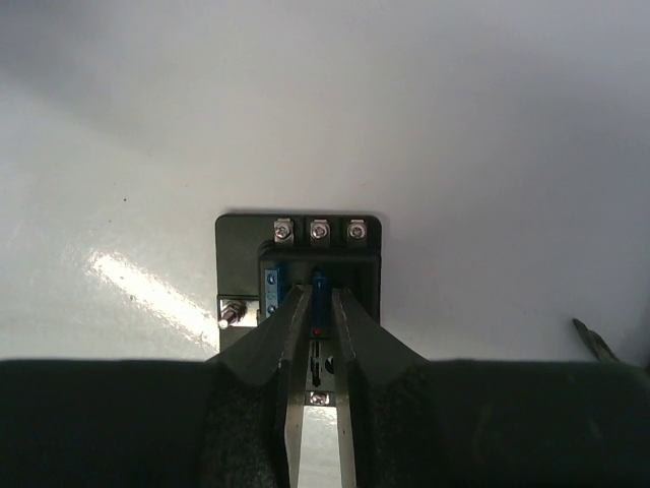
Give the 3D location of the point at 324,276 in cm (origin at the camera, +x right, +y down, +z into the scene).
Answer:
(-0.1, 1.1, 15.2)

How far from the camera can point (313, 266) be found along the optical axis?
0.505ft

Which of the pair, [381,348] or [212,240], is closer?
[381,348]

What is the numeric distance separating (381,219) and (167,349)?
115 millimetres

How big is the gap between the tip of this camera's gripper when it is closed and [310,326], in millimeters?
14

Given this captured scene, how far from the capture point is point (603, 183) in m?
0.156

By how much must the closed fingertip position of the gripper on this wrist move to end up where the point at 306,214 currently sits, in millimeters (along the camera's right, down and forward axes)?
(-3, -32, 20)

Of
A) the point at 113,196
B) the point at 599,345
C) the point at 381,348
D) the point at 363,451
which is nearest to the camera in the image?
the point at 363,451

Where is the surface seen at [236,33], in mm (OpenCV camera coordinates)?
(-37, -86, 160)

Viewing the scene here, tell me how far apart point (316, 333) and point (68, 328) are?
4.91 inches

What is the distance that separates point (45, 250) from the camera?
0.598 ft

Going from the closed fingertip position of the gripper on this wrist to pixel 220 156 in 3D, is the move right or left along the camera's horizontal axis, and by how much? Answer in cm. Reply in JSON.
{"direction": "left", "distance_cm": 3.9}

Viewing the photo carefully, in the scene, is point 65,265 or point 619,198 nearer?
point 619,198

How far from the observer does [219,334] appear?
0.175 m

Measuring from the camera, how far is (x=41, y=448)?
1.15 inches

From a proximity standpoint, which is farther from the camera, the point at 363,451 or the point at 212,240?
the point at 212,240

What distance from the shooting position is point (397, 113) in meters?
0.159

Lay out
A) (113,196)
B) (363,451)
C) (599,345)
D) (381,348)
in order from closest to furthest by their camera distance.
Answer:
(363,451) < (381,348) < (599,345) < (113,196)

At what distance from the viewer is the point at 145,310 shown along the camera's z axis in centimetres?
18.2

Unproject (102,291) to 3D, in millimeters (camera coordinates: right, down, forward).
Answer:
(-104, 21, 183)

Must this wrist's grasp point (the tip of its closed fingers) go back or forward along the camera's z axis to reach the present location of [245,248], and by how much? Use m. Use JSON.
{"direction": "forward", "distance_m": 0.020}

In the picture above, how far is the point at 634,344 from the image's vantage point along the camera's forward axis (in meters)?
0.165

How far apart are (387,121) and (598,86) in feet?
0.266

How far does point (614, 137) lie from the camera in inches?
6.03

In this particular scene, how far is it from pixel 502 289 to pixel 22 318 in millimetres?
221

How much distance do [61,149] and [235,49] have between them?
8.9cm
